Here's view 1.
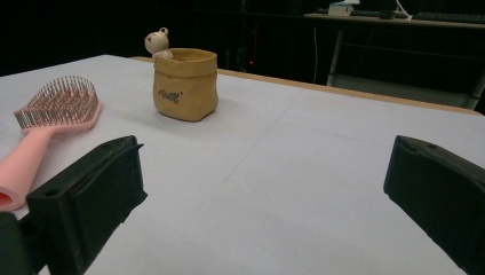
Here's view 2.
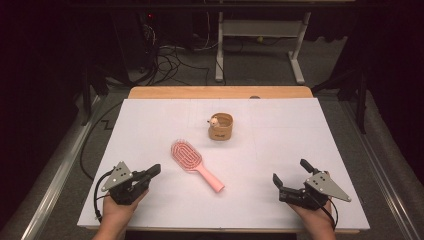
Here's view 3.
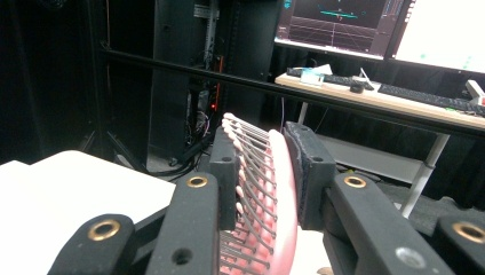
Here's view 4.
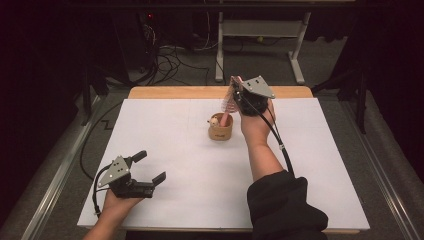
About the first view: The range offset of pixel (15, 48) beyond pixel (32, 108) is 29.5 in.
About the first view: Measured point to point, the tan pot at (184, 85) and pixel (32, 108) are 6.9 in apart.
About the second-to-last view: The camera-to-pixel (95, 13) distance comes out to 44.8 in.
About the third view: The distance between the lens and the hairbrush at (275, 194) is 3.5 in.
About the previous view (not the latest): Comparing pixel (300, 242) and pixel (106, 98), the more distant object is pixel (106, 98).
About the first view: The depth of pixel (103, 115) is 12.9 in.
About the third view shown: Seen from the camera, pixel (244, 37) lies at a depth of 65.4 in.
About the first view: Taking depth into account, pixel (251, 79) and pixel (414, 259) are 16.8 in apart.
